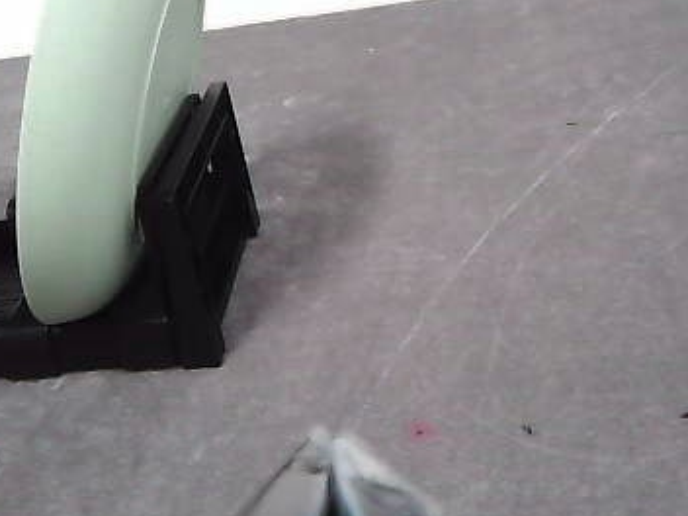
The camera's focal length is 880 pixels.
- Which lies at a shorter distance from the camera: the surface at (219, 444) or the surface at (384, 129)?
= surface at (219, 444)
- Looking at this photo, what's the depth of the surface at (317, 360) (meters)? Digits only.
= 0.352
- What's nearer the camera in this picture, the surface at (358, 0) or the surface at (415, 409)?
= surface at (415, 409)
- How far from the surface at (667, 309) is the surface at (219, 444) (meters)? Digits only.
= 0.180
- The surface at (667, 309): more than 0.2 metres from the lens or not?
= Yes
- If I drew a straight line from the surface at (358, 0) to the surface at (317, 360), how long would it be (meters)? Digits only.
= 0.492
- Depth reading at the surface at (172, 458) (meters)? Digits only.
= 0.315
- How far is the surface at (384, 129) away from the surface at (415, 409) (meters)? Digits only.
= 0.255
